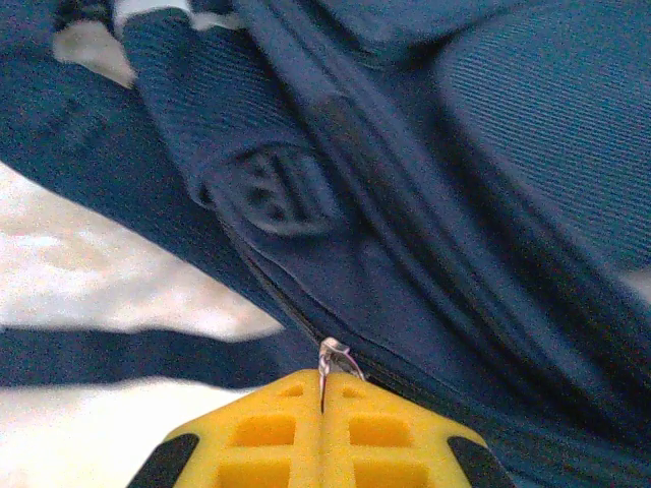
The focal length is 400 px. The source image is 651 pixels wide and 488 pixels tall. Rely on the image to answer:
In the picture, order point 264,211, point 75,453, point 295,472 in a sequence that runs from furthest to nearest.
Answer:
point 75,453, point 264,211, point 295,472

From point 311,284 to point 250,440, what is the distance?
5.6cm

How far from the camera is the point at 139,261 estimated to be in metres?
0.183

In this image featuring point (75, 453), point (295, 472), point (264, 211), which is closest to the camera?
point (295, 472)

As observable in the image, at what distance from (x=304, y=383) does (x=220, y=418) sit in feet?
0.066

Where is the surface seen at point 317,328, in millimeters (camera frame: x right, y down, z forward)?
(0, 25, 121)

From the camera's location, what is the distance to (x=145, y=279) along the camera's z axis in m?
0.182

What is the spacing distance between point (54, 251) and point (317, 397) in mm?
158

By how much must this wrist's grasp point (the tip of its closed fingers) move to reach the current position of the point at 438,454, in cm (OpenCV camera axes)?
(1.7, -0.3, -3.5)

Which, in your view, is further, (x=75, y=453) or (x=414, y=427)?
(x=75, y=453)

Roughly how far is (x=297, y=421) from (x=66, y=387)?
0.145 meters

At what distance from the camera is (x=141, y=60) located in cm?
14.0

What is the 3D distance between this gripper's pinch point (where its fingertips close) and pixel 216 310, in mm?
103

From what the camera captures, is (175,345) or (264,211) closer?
(264,211)

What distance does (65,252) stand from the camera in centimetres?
17.9

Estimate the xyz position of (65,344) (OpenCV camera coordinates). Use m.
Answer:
(-0.109, 0.042, 0.170)

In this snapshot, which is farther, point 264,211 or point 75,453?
point 75,453

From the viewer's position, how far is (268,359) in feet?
0.600

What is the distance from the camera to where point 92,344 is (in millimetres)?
172

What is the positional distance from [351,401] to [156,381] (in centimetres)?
12.8

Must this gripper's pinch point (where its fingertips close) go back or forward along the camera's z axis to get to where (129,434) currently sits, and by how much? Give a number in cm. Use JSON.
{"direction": "forward", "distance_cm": 7.4}

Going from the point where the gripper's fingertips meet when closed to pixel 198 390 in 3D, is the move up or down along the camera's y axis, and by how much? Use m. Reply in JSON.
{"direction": "down", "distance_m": 0.029}

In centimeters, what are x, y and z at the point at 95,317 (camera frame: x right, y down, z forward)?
(-9.8, 3.1, 17.5)

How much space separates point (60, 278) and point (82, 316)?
2.0cm

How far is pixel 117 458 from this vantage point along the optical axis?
165mm

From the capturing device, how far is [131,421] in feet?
0.553

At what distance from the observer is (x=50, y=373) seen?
16.7 centimetres
